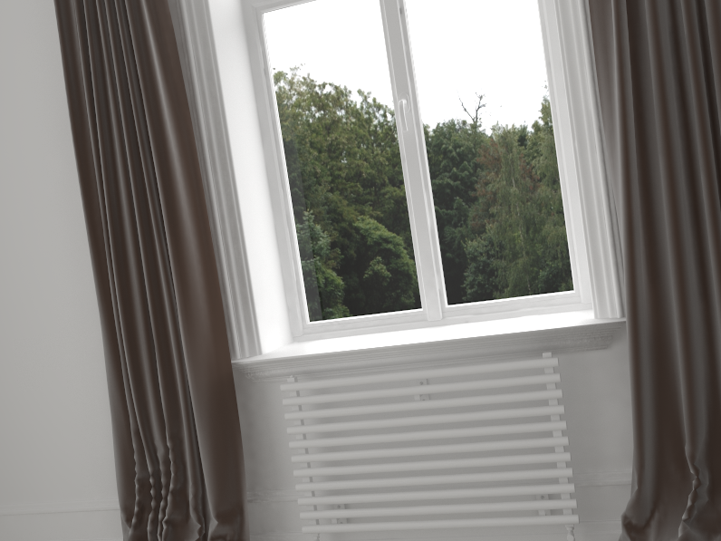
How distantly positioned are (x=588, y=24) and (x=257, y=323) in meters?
1.42

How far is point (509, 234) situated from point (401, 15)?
857 mm

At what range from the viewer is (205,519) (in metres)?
2.70

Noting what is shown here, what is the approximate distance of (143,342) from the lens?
2707mm

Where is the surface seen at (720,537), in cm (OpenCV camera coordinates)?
(97, 72, 213)

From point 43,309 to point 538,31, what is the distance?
2029 millimetres

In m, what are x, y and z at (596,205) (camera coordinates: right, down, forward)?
(0.70, -0.19, 2.39)

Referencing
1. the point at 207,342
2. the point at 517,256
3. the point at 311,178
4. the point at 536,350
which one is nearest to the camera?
the point at 536,350

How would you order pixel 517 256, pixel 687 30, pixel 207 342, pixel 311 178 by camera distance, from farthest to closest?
pixel 311 178 > pixel 517 256 > pixel 207 342 > pixel 687 30

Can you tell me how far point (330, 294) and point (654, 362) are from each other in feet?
4.01

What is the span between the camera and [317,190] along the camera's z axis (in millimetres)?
3012

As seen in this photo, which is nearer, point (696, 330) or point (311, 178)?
point (696, 330)

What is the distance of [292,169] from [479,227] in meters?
0.74

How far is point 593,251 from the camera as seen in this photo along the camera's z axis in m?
2.42

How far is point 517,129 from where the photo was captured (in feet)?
9.14

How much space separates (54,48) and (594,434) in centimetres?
226

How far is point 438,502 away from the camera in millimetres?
2580

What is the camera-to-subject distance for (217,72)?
2742 millimetres

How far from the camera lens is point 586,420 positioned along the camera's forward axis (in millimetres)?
2433

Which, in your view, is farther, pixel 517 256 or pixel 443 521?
pixel 517 256

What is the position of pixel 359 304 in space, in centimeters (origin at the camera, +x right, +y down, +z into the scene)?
(0, 13, 300)

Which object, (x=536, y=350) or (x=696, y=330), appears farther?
(x=536, y=350)

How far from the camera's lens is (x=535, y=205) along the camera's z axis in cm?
278
